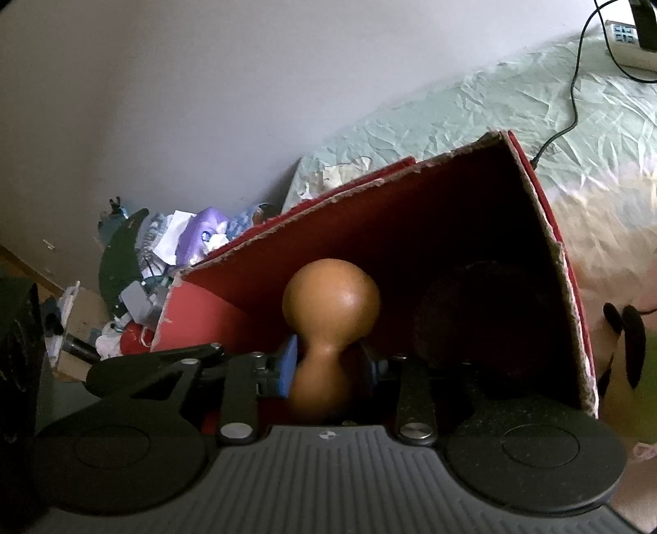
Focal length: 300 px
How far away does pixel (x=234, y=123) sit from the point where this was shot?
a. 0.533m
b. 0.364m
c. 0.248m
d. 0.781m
a. 0.533m
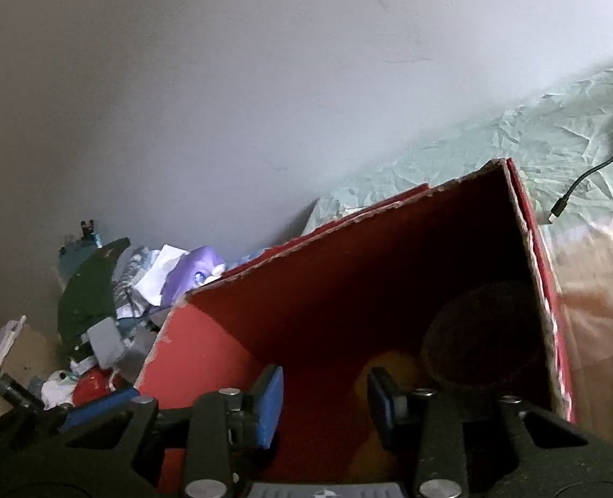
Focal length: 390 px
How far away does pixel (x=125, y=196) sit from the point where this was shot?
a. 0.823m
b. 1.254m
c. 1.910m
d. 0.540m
a. 0.823m
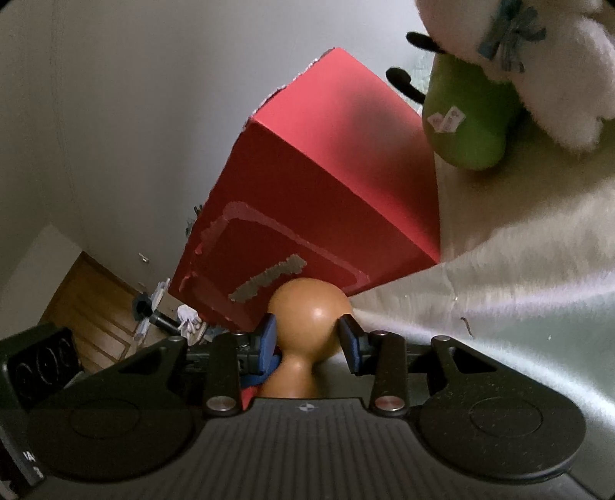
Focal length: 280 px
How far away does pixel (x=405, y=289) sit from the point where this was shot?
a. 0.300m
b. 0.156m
b. 0.156m
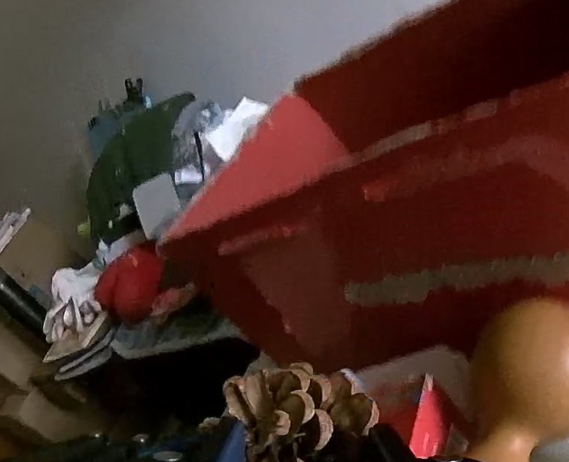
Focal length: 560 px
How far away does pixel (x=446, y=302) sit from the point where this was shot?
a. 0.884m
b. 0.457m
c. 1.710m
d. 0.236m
d. 0.236m
